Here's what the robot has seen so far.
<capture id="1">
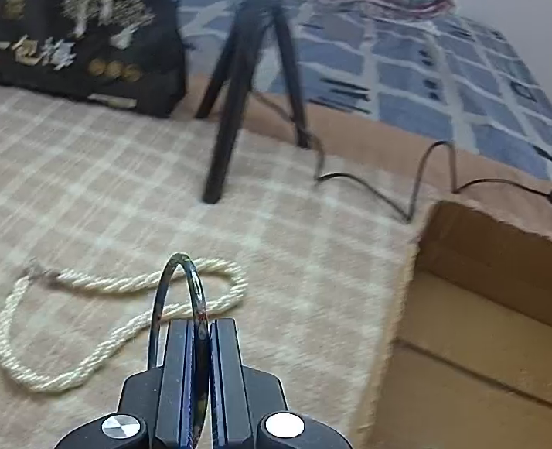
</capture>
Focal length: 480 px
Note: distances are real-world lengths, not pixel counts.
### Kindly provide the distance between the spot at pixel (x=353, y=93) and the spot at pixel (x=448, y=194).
about 24 centimeters

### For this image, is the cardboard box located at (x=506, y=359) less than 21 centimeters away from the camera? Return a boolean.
false

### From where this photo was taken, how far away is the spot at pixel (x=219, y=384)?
about 9 centimeters

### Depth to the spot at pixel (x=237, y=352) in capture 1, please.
about 11 centimeters

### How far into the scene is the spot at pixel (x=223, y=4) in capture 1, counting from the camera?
about 86 centimeters

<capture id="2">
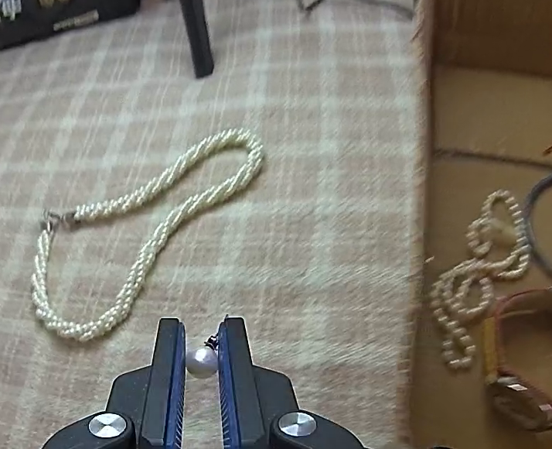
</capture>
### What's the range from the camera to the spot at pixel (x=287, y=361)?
about 21 centimeters

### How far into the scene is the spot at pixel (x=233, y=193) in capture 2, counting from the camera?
about 27 centimeters

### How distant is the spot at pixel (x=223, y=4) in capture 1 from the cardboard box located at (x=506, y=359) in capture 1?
about 81 centimeters

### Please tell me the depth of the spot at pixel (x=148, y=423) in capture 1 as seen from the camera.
about 8 centimeters

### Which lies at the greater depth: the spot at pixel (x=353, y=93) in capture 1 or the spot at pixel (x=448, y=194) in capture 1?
the spot at pixel (x=353, y=93) in capture 1

